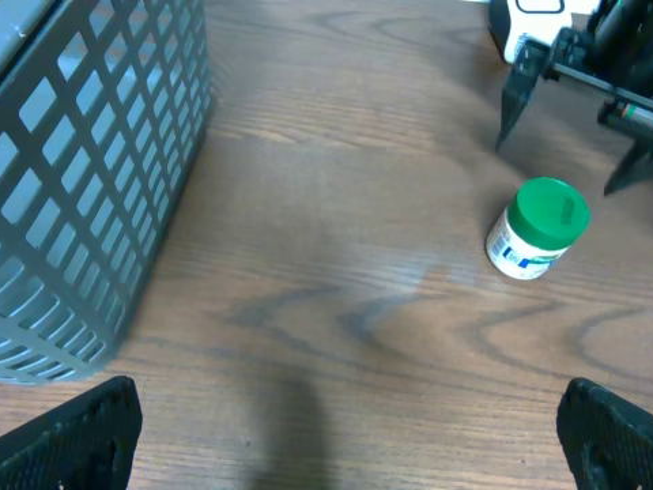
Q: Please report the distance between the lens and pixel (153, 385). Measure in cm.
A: 36.9 centimeters
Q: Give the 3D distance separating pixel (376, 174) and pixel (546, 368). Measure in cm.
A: 26.1 centimeters
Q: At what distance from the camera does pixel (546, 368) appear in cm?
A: 39.4 centimeters
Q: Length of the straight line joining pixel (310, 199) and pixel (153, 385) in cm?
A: 23.3 centimeters
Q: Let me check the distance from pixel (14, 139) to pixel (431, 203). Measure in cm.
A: 38.2 centimeters
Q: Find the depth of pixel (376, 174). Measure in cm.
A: 49.6 centimeters
